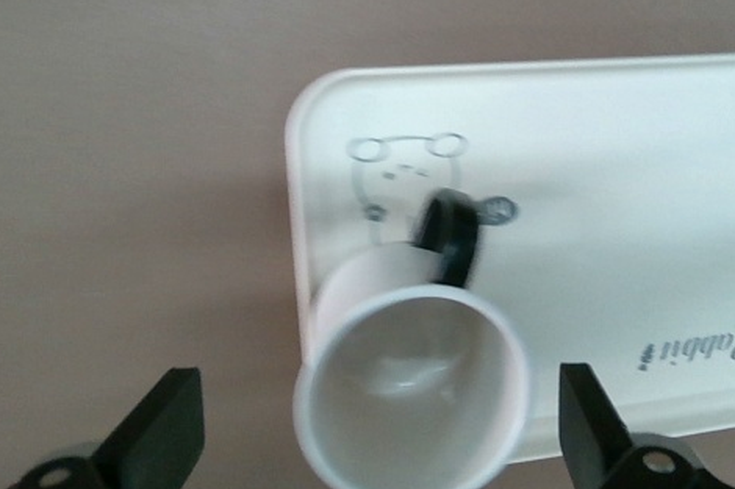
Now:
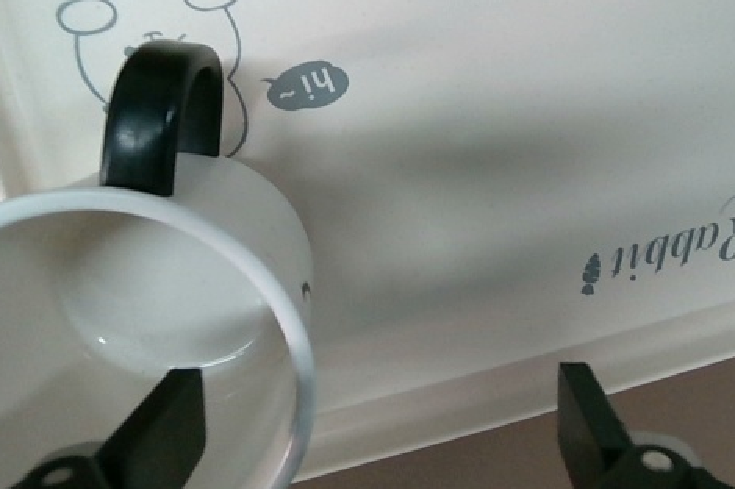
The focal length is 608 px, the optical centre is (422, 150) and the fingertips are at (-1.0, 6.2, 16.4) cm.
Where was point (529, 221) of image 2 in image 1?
[612, 316]
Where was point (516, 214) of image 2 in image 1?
[604, 310]
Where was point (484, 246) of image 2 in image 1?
[581, 328]
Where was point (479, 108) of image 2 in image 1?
[593, 239]
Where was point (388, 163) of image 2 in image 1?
[532, 266]
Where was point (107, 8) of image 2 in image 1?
[379, 147]
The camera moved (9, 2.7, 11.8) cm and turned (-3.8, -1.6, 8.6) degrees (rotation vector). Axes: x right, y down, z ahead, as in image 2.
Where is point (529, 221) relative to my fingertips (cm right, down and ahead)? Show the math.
Same point in image 1: (612, 316)
Lens distortion: small
Without the rotation = (612, 316) rotated by (3.8, 1.6, -8.6) degrees = (648, 244)
Shift in x = 648 - 529 = 119 px
Pixels from centre = 648 - 422 = 226 px
Depth = (focal length * move right - pixels from centre * move ahead) / shift = (608 * 9 - 226 * 11.8) / 119 = (5472 - 2666.8) / 119 = 2805.2 / 119 = 23.6 cm
Right of the camera = (x - centre x) * depth / focal length = (529 - 422) * 23.6 / 608 = 4.2 cm
Down from the camera = (y - centre y) * depth / focal length = (221 - 150) * 23.6 / 608 = 2.8 cm
From the fingertips = (right, down, depth) - fingertips = (4.2, 2.8, 23.6) - (-1.0, 6.2, 16.4) = (5.2, -3.4, 7.2) cm
Between the fingers? no
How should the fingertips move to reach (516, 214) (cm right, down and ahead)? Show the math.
Same point in image 1: (604, 310)
Lens distortion: small
Without the rotation = (604, 310) rotated by (3.8, 1.6, -8.6) degrees = (639, 239)
Shift in x = 639 - 516 = 123 px
Pixels from centre = 639 - 422 = 217 px
Depth = (focal length * move right - pixels from centre * move ahead) / shift = (608 * 9 - 217 * 11.8) / 123 = (5472 - 2560.6) / 123 = 2911.4 / 123 = 23.7 cm
Right of the camera = (x - centre x) * depth / focal length = (516 - 422) * 23.7 / 608 = 3.7 cm
Down from the camera = (y - centre y) * depth / focal length = (214 - 150) * 23.7 / 608 = 2.5 cm
From the fingertips = (right, down, depth) - fingertips = (3.7, 2.5, 23.7) - (-1.0, 6.2, 16.4) = (4.7, -3.7, 7.3) cm
Between the fingers? no
